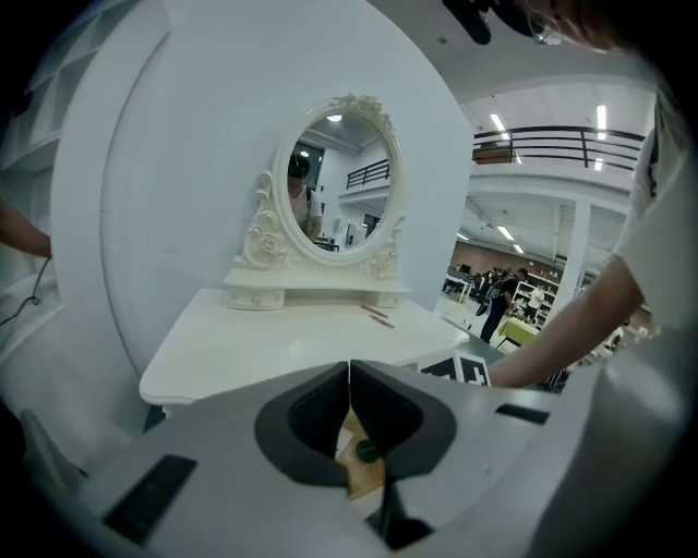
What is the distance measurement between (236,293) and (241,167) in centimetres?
42.3

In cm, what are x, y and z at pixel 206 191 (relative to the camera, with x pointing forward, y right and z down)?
(41.7, -47.4, -29.9)

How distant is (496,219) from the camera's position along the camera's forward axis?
3337 millimetres

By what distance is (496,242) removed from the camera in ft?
12.83

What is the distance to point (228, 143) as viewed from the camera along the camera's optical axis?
0.39 metres

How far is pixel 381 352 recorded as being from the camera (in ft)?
1.35

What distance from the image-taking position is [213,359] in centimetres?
25.8

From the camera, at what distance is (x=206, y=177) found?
0.40 meters

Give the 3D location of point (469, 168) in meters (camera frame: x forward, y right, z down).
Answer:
(0.901, 0.894, -0.812)

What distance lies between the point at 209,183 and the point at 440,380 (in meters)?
0.72

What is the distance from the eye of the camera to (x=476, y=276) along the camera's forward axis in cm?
446.1

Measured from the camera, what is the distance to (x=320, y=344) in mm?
395

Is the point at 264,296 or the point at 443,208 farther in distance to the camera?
the point at 443,208

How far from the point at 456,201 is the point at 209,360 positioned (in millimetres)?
1380

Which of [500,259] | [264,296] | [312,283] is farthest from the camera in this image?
[500,259]

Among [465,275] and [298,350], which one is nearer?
[298,350]

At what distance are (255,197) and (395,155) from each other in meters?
0.60
